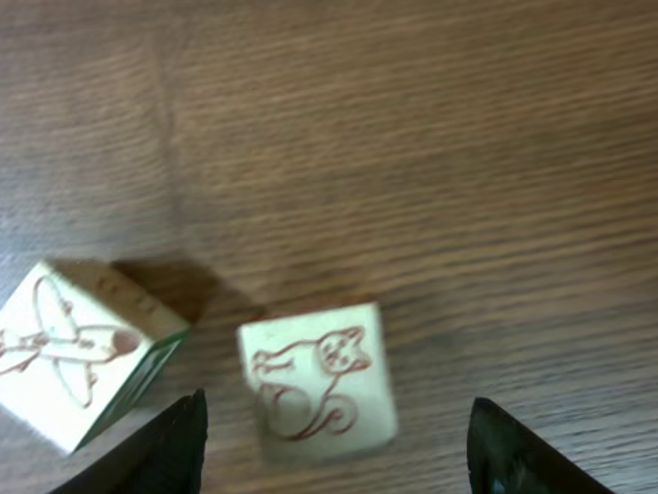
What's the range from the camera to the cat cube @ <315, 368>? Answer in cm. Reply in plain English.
The camera is 9.6 centimeters from the cat cube @ <315, 368>.
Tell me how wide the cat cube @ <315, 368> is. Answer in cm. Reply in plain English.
Just about 2.9 centimeters.
